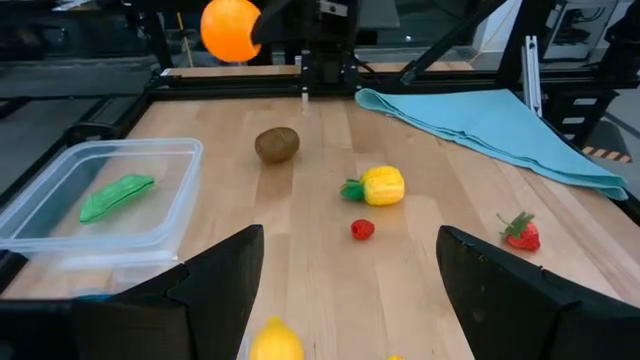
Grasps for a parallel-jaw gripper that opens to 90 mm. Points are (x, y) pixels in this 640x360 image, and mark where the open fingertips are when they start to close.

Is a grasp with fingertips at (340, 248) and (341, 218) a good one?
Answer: No

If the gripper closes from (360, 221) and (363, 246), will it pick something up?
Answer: Yes

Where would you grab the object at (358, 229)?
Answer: [[336, 228], [388, 237]]

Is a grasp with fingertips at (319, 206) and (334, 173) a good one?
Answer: No

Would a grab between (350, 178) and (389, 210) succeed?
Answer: Yes

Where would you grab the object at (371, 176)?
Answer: [[336, 188], [406, 195]]

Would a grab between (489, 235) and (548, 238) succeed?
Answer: Yes

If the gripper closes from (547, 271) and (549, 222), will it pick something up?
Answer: No

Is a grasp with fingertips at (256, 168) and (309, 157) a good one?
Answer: No

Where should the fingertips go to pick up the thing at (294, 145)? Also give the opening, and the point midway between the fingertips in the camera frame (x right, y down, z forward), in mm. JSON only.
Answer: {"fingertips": [[249, 156], [306, 148]], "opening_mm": 84, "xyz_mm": [-65, -45, 476]}

